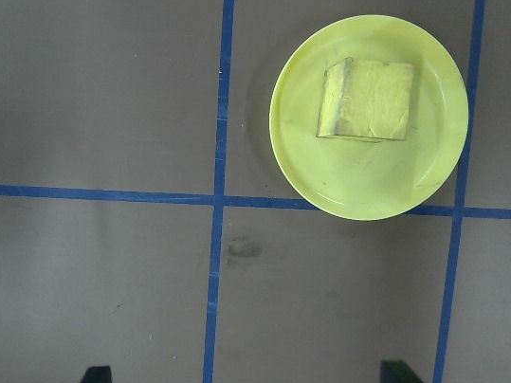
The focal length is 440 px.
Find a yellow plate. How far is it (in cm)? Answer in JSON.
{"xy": [354, 179], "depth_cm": 42.3}
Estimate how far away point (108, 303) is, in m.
0.43
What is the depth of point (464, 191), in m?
0.43
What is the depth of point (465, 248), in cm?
43.8
